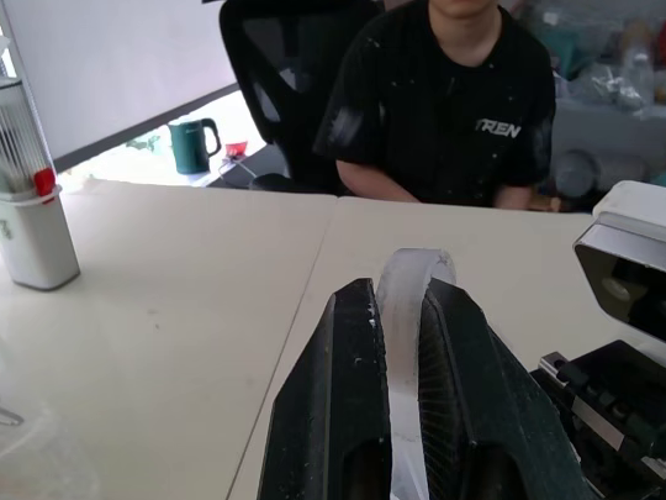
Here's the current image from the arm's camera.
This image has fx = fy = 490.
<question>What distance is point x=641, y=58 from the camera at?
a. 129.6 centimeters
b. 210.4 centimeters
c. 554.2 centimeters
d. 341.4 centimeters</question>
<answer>a</answer>
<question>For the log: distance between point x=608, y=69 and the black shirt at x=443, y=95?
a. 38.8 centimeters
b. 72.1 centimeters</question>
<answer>b</answer>
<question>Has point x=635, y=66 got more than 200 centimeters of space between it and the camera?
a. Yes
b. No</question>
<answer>b</answer>
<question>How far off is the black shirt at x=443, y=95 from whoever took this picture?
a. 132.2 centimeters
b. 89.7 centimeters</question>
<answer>b</answer>
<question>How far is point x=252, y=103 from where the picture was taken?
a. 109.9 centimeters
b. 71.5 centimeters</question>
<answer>a</answer>
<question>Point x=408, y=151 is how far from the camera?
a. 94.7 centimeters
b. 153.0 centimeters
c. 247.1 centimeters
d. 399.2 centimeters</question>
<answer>a</answer>
